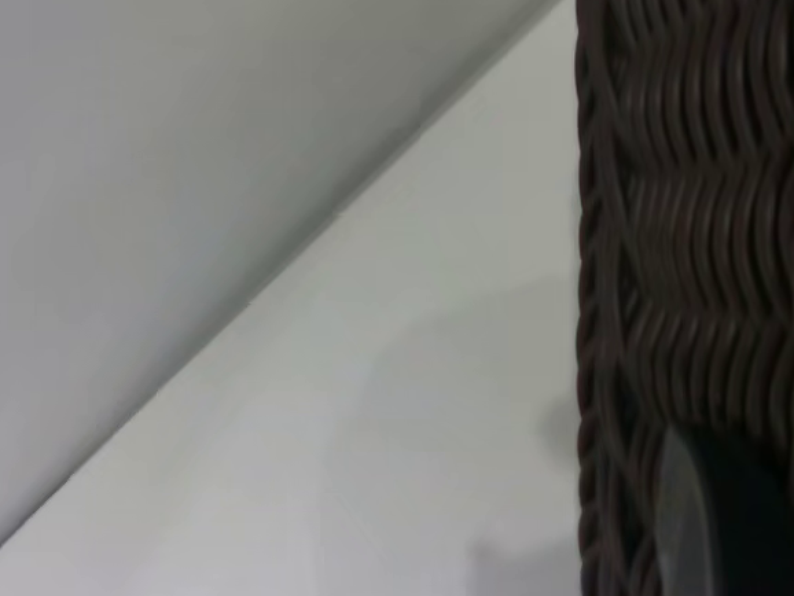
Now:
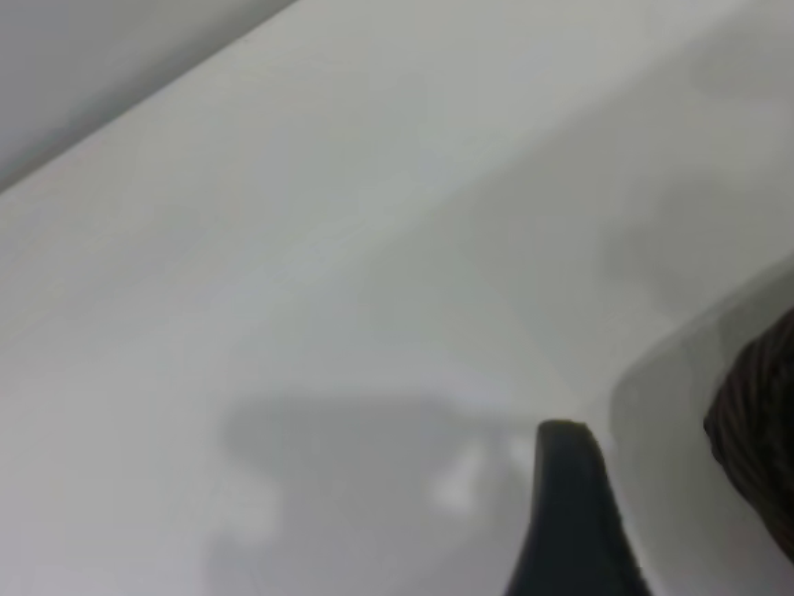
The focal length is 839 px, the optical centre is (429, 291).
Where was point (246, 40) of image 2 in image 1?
[384, 178]
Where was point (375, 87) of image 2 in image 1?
[520, 205]
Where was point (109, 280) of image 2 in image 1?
[276, 447]
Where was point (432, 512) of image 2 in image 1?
out of view
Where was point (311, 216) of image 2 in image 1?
[464, 358]
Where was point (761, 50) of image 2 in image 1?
out of view
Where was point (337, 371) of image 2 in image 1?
[508, 534]
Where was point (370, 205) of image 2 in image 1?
[526, 339]
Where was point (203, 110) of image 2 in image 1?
[350, 259]
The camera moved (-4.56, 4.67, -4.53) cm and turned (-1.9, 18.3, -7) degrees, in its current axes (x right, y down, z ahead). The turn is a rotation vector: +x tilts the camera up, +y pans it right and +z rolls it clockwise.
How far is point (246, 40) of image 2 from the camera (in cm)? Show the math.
Same point in image 1: (384, 178)
Lens distortion: small
Corrected for the turn = (384, 178) rotated by (1.9, -18.3, 7) degrees = (118, 118)
Parallax in x = 118 - 246 = -128 px
Pixels from centre = 118 - 429 = -311 px
Depth = (focal length * move right - pixels from centre * move ahead) / parallax = (839 * (-4.56) - (-311) * (-4.53)) / (-128) = (-3825.84 - 1408.83) / (-128) = -5234.67 / (-128) = 40.9 cm
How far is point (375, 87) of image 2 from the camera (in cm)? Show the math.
Same point in image 1: (520, 205)
Lens distortion: small
Corrected for the turn = (520, 205) rotated by (1.9, -18.3, 7) degrees = (261, 170)
Parallax in x = 261 - 375 = -114 px
Pixels from centre = 261 - 429 = -168 px
Depth = (focal length * move right - pixels from centre * move ahead) / parallax = (839 * (-4.56) - (-168) * (-4.53)) / (-114) = (-3825.84 - 761.04) / (-114) = -4586.88 / (-114) = 40.2 cm
